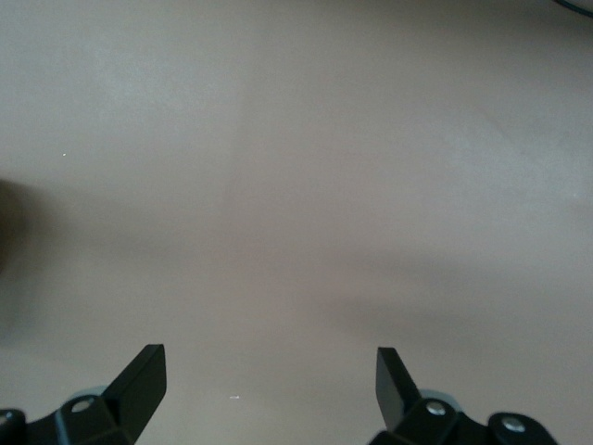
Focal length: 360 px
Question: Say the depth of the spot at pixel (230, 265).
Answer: 51.0 centimeters.

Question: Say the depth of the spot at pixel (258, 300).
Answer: 51.9 centimeters.

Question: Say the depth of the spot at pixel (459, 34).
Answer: 45.5 centimeters.

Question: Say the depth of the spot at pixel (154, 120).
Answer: 47.5 centimeters.

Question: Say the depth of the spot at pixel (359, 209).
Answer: 49.5 centimeters.

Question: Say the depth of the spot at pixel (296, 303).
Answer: 52.0 centimeters.

